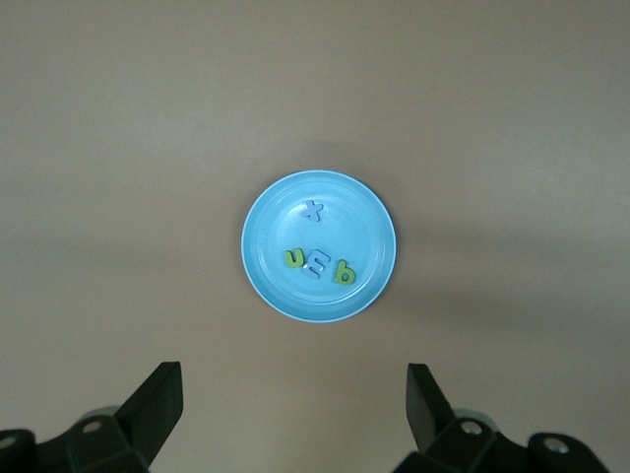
How far apart sideways are the gripper tips and the blue plate at (318, 243), and in what direction? Use a full sentence. The TCP must translate sideways to align with the blue plate at (318, 243), by 1.0 centimetres to the right.
find the forward offset of the blue plate at (318, 243) from the fingertips along the gripper's pointing direction
Use a full sentence. The forward offset of the blue plate at (318, 243) from the gripper's fingertips along the gripper's pointing direction is 35.2 centimetres.
